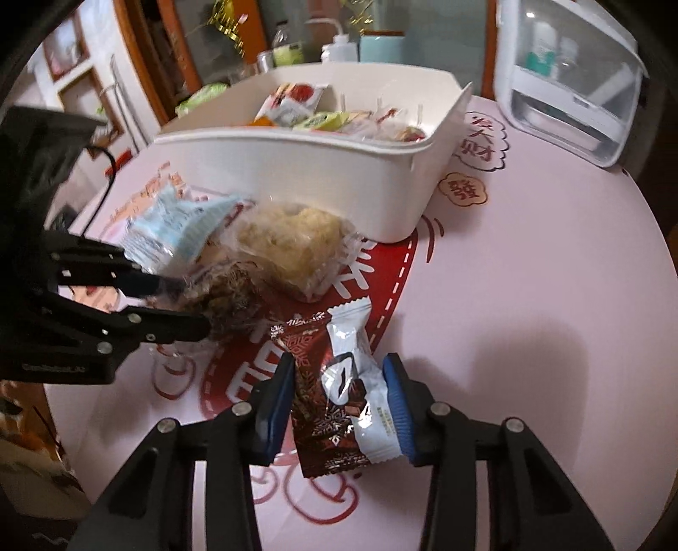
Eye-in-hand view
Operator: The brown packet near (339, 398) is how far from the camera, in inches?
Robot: 4.3 in
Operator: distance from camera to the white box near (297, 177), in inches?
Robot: 6.4 in
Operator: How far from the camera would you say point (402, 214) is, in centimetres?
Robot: 15.3 cm
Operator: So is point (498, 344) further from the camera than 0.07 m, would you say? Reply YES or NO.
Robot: YES
